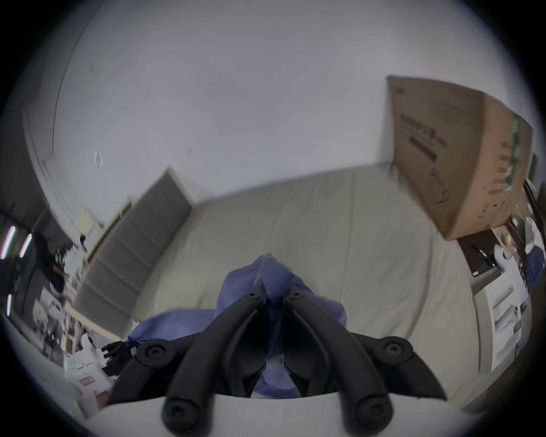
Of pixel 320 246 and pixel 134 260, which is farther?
pixel 134 260

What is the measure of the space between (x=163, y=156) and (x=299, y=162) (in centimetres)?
100.4

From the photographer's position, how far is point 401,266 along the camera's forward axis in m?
0.38

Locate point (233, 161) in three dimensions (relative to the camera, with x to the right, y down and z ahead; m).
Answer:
(-0.250, -0.360, 0.959)

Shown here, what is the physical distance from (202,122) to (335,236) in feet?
3.07

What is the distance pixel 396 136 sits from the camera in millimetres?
607

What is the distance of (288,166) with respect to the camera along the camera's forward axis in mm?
926

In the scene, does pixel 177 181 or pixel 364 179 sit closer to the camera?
pixel 364 179

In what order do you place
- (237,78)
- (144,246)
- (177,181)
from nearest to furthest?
1. (237,78)
2. (144,246)
3. (177,181)

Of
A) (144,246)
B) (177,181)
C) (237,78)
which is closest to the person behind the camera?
(237,78)

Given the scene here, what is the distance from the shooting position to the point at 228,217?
91.0 centimetres

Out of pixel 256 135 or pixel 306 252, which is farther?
pixel 256 135

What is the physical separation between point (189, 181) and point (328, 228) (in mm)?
1056

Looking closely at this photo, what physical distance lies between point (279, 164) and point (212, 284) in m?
0.73

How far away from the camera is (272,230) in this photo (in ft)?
2.30

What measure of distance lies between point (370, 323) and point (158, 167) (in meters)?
1.56

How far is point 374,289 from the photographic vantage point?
0.37 meters

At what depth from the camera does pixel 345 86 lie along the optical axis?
0.55 metres

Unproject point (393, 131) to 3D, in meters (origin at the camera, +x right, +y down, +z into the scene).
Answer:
(0.644, -0.465, 0.623)

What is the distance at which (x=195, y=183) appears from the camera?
1.12 meters

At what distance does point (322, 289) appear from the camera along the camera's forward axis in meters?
0.44

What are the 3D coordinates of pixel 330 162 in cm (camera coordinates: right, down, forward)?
(33.3, -32.6, 85.4)

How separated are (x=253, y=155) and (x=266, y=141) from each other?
12.1 cm
